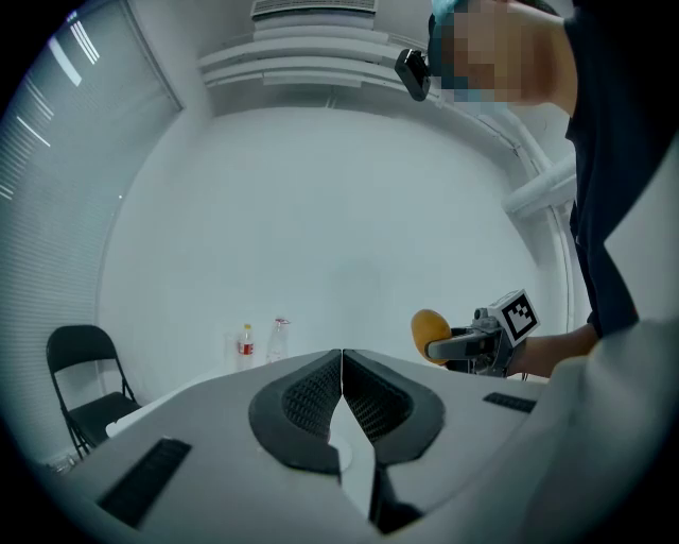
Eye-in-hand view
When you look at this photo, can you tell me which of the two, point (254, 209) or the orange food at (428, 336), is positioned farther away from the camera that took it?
Between point (254, 209) and the orange food at (428, 336), the greater distance from the camera belongs to point (254, 209).
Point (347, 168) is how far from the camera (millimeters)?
In camera coordinates, point (347, 168) has a depth of 915 millimeters.
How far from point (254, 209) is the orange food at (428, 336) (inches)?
The estimated distance from point (254, 209) to the orange food at (428, 336) is 38.0 inches.
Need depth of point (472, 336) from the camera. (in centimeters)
Seen from the camera, point (472, 336) lies at a depth of 18.5 centimeters.
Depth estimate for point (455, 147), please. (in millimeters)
Seen from the camera, point (455, 147) lies at a depth of 1142 millimeters.
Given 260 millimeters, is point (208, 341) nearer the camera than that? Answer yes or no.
no
